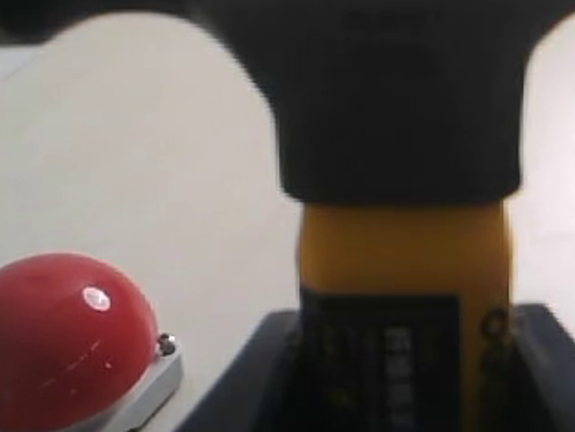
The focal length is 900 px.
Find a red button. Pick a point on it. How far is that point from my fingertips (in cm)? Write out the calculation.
Where the fingertips would meet: pixel (404, 371), depth ≈ 12.0 cm
Red button: pixel (54, 335), depth ≈ 37.6 cm
Forward = object depth − fingertip depth = 37.6 − 12.0 = 25.6 cm
Right of the fingertips ≈ -14.1 cm
Down from the fingertips ≈ 5.3 cm
Distance = √(forward² + right² + down²) = √(25.6² + (-14.1)² + 5.3²) = 29.7 cm
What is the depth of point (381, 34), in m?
0.08
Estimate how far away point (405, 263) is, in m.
0.09
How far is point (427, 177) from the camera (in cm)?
8.8
